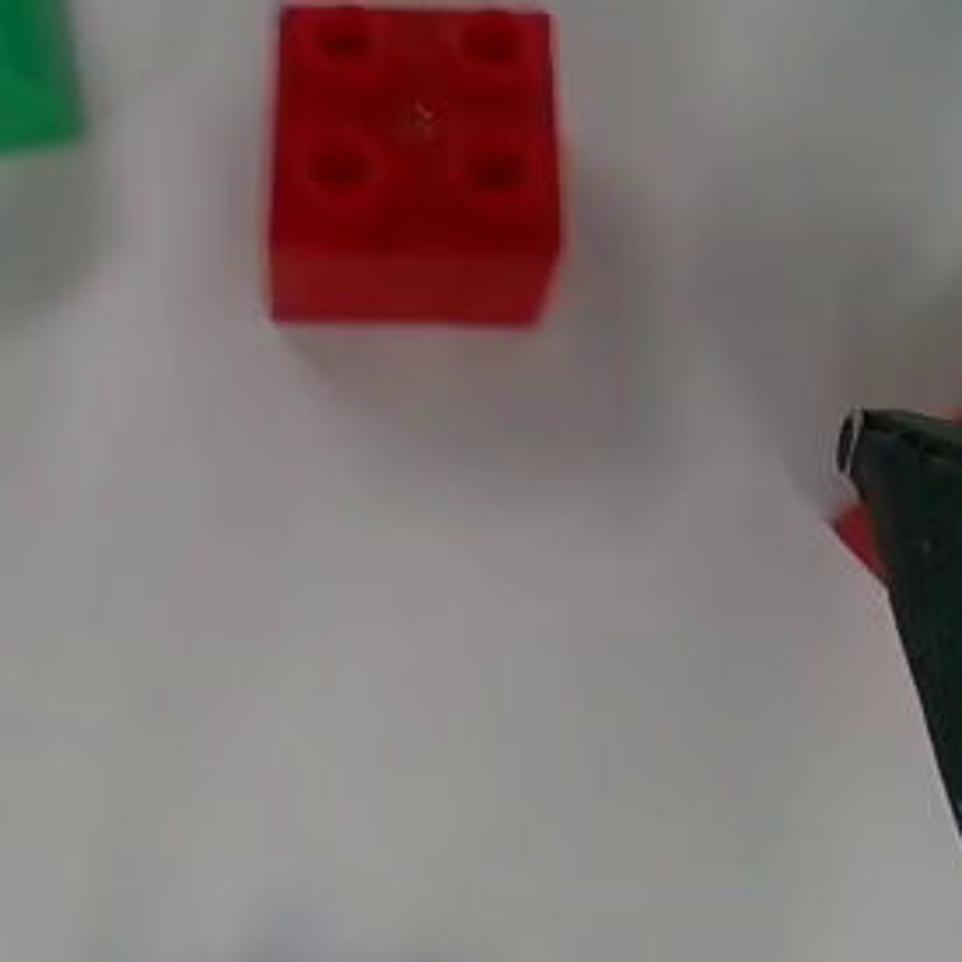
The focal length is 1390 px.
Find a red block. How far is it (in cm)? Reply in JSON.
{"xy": [418, 131], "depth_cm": 15.1}
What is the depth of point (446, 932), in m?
0.135
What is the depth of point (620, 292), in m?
0.162
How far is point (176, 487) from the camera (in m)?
0.154
